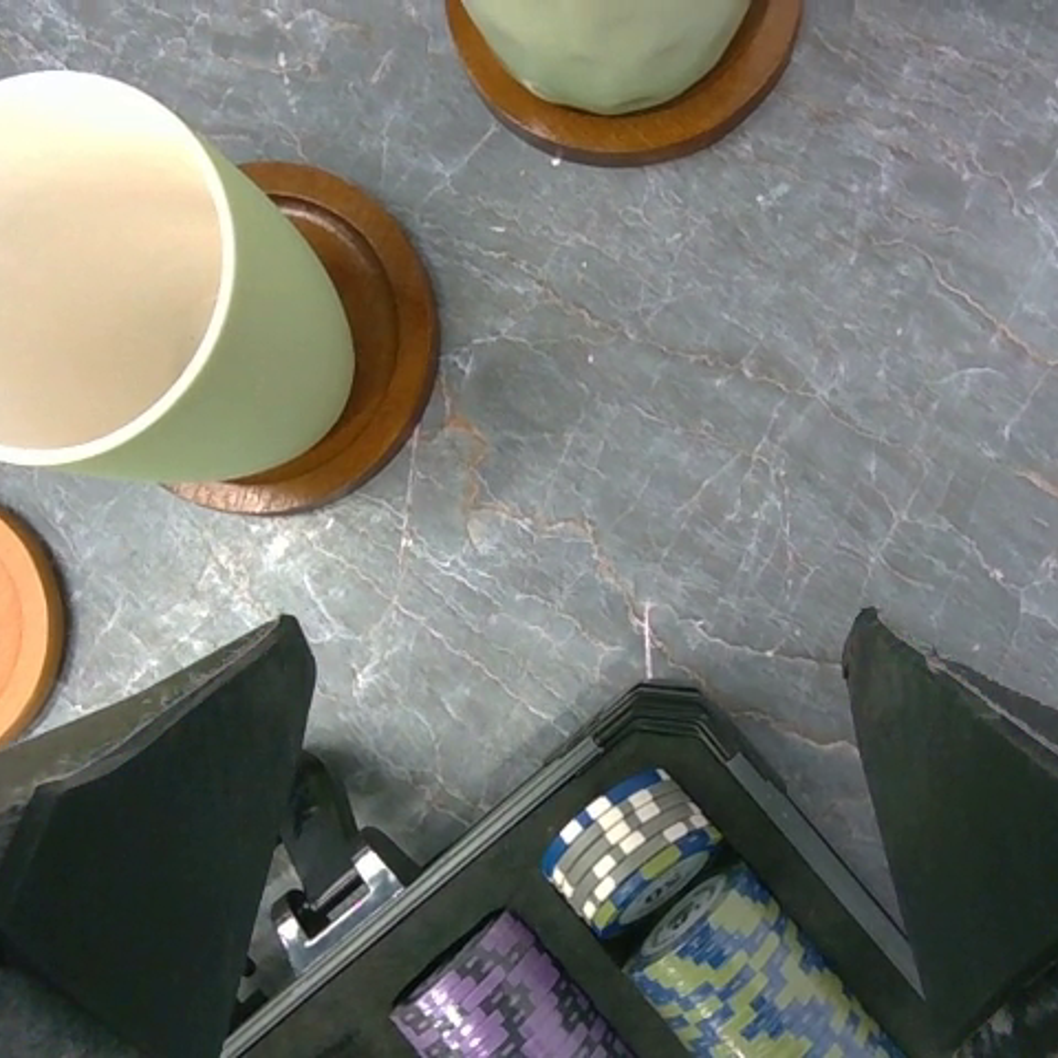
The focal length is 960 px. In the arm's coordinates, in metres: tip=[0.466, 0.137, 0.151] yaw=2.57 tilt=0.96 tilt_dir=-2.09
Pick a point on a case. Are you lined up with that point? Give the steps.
Case: at (627, 761)
Where the gripper would land if it went straight down: (614, 619)
Offset right in the image ≈ 0.006 m
Offset up in the image ≈ -0.034 m
Image right, in the arm's axes = (cos(yaw), sin(yaw)) = (cos(2.57), sin(2.57)) = (-0.841, 0.541)
Image up, in the arm's axes = (-sin(yaw), cos(yaw)) = (-0.541, -0.841)
Move = offset right * image right + offset up * image up = 0.006 * (-0.841, 0.541) + (-0.034) * (-0.541, -0.841) = (0.013, 0.032) m
Goal = tip + move = (0.466, 0.137) + (0.013, 0.032) = (0.479, 0.169) m
Distance to move = sqrt(0.013^2 + 0.032^2) = 0.035 m
Lined up (within 0.02 m)? 0.035 >= 0.02, so no
